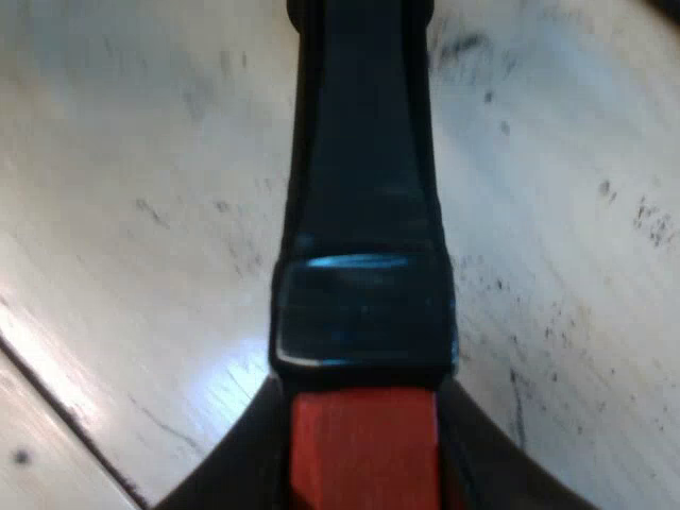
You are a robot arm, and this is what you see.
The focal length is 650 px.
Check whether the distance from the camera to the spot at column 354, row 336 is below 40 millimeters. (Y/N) N
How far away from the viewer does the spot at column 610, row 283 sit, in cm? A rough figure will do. ~23 centimeters
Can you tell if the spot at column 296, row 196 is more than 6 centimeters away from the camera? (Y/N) Y
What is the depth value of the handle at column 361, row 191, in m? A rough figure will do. ~0.10 meters
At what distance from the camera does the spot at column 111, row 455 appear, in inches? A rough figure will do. ~8 inches
